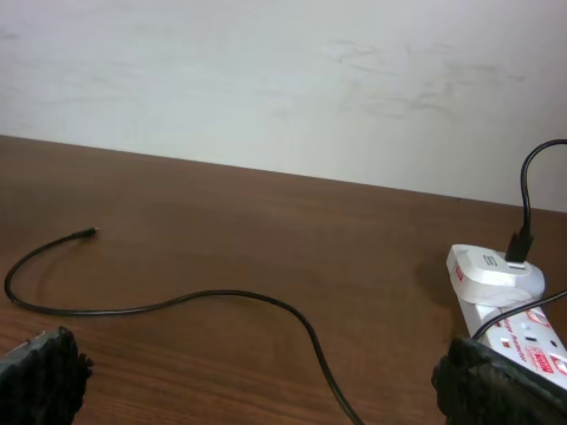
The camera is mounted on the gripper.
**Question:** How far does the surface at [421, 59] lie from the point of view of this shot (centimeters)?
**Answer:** 53.2 cm

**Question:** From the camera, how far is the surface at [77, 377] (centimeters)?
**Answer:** 9.0 cm

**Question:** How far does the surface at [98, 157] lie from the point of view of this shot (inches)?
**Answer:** 24.7 in

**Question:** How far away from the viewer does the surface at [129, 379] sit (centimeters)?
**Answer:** 27.4 cm

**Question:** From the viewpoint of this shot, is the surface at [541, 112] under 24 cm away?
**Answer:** no

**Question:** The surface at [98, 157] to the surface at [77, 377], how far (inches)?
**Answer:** 24.1 in

